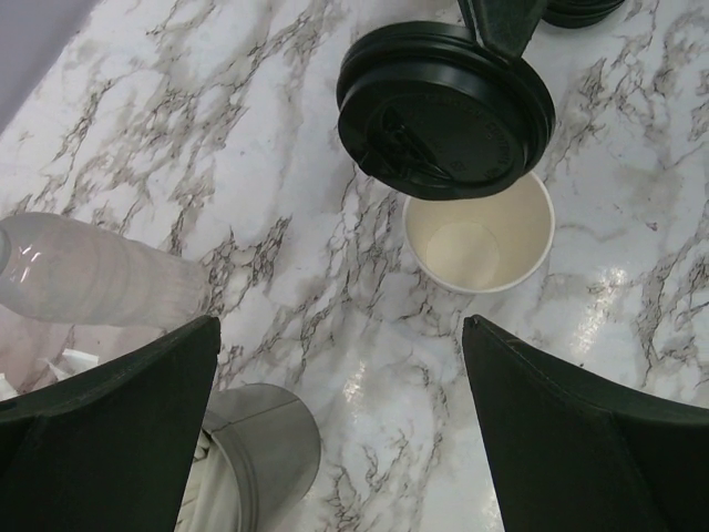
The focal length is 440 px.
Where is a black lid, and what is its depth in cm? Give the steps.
Pixel: (447, 121)
Edge pixels: (343, 63), (536, 163)
Span in pixels = sqrt((536 - 343)^2 + (163 - 63)^2) = 217 px
Actual span ≈ 8.4 cm
Distance = focal length * actual span / span in pixels = 440 * 8.4 / 217 = 17.0 cm
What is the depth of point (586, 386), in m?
0.085
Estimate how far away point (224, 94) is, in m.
0.426
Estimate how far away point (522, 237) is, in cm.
28.6
